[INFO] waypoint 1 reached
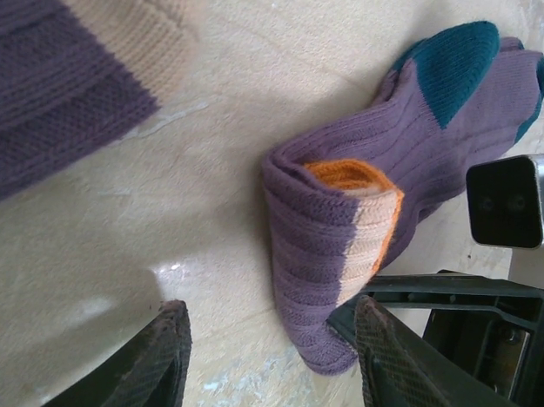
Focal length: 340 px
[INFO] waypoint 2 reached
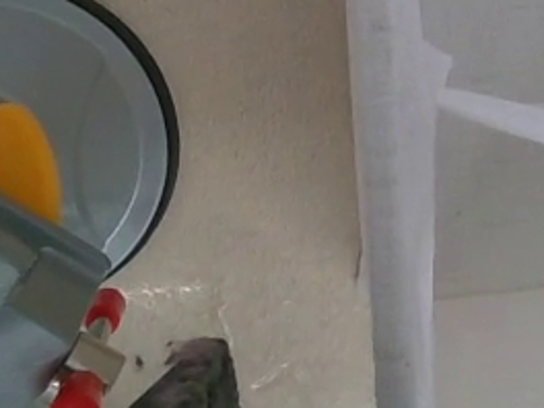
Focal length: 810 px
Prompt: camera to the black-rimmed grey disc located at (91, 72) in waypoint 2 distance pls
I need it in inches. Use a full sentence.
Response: Looking through the camera, the black-rimmed grey disc located at (91, 72) in waypoint 2 is about 7.0 in away.

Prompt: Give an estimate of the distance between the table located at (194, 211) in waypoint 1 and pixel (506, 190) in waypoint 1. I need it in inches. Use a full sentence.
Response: Measured point to point, the table located at (194, 211) in waypoint 1 and pixel (506, 190) in waypoint 1 are 5.7 in apart.

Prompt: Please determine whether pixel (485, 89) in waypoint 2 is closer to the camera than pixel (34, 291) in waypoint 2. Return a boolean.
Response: False

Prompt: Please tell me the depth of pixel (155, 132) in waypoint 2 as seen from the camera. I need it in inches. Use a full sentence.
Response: The picture puts pixel (155, 132) in waypoint 2 at a depth of 7.1 in.

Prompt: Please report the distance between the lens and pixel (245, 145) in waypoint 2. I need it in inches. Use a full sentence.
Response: The camera sees pixel (245, 145) in waypoint 2 at a depth of 7.4 in.

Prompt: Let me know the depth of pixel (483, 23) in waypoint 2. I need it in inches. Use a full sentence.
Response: The estimated depth of pixel (483, 23) in waypoint 2 from the camera is 6.8 in.

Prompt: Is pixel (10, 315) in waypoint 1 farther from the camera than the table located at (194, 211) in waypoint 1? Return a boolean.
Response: False

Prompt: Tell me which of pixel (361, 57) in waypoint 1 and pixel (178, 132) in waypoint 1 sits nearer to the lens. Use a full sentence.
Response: Of pixel (361, 57) in waypoint 1 and pixel (178, 132) in waypoint 1, the shallower in depth is pixel (178, 132) in waypoint 1.

